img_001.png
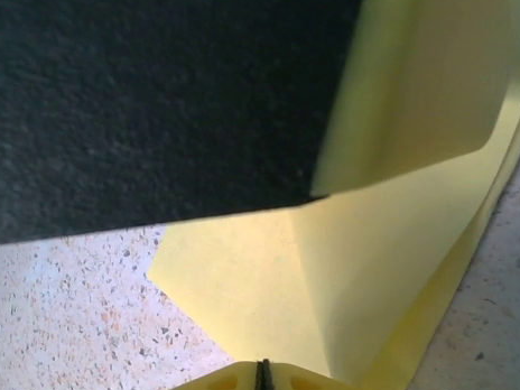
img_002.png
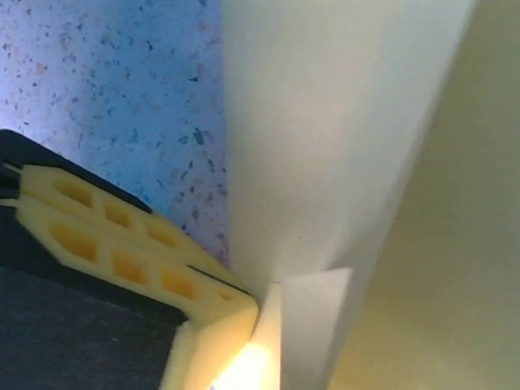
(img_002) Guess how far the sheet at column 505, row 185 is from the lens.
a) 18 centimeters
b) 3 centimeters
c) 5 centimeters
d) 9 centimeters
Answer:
d)
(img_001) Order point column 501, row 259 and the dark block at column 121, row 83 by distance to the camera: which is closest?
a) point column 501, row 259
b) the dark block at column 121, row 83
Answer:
b)
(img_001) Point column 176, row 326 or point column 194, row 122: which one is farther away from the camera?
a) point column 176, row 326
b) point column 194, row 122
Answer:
a)
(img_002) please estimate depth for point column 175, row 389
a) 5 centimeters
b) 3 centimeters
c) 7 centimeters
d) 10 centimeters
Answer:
d)
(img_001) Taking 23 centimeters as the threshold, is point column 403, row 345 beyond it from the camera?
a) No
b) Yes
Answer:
a)
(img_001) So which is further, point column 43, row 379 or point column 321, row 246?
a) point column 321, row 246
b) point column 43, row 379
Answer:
b)
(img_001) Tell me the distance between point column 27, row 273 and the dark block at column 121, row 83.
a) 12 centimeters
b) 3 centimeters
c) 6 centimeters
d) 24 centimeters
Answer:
d)
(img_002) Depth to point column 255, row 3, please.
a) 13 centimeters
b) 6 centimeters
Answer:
a)
